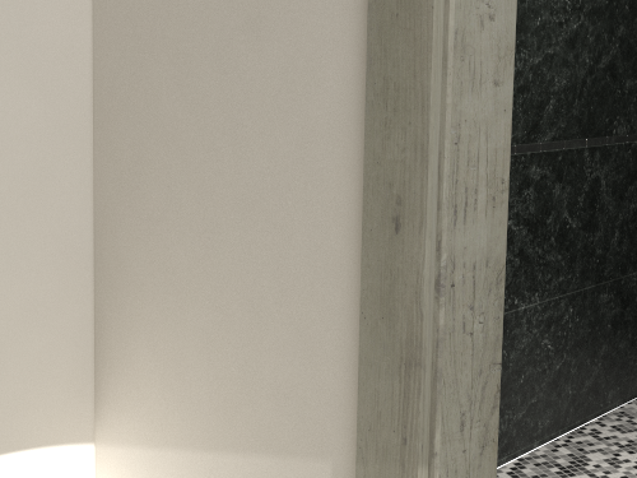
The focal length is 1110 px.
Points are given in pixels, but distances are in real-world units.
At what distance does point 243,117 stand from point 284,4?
225 millimetres

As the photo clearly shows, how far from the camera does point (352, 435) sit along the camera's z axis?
1.77 metres

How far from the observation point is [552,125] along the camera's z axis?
3.66 metres

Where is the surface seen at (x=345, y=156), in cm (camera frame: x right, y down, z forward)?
(4, -13, 172)

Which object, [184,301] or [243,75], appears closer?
[243,75]

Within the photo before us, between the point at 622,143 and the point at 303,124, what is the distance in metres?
2.50

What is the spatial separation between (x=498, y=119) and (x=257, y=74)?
48 cm

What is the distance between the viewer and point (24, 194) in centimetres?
233

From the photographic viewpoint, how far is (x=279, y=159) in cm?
187

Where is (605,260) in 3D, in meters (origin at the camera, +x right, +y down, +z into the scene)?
(1.06, 0.08, 4.05)

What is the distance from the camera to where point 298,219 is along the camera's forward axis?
1.84m

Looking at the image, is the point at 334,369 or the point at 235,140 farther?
the point at 235,140

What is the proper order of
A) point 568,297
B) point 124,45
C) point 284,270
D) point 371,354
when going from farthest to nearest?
point 568,297
point 124,45
point 284,270
point 371,354

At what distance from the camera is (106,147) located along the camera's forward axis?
2.37 m

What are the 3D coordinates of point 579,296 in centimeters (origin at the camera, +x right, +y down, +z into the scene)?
(93, 21, 394)

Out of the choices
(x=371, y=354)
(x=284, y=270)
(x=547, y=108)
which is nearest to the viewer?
(x=371, y=354)

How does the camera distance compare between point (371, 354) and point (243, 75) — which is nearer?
point (371, 354)

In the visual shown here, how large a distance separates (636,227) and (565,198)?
562mm

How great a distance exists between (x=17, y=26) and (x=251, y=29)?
58 centimetres

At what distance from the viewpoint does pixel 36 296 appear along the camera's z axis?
7.81 ft

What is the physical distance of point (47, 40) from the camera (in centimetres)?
231

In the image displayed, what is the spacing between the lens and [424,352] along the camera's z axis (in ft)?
5.23

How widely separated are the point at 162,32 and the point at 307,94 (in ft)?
1.55
